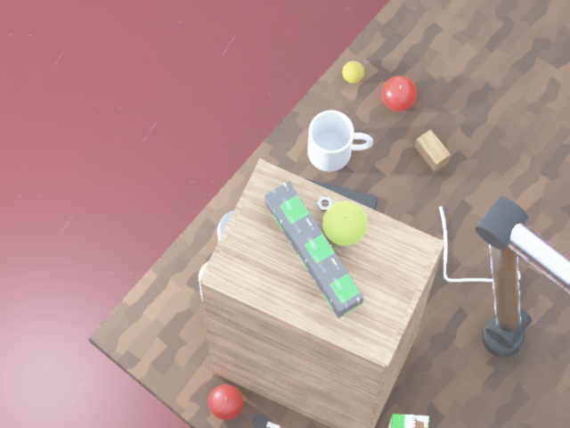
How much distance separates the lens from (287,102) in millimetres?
4556

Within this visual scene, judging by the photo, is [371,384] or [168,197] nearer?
[371,384]

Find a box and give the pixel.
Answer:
(313,249)

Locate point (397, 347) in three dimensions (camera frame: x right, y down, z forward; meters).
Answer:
(0.164, 0.193, 2.901)

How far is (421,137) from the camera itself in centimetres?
356.5

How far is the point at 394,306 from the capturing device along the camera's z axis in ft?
9.458

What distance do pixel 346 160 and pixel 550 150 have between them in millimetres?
371

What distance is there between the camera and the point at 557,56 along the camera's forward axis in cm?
365.7

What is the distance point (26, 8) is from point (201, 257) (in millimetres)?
1288

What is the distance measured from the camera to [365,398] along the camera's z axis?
3.109 metres

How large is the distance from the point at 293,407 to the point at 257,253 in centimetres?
60.6

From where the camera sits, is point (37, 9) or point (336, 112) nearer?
point (336, 112)

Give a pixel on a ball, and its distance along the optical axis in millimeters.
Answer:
[353,71], 3604 millimeters

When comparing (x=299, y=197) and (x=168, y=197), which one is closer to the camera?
(x=299, y=197)

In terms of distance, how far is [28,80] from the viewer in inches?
179.78

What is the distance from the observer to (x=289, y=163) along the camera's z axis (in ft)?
11.792

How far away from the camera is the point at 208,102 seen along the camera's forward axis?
455.4cm

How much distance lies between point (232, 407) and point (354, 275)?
603 mm

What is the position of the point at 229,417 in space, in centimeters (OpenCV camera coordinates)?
(-9.5, 34.9, 342.5)
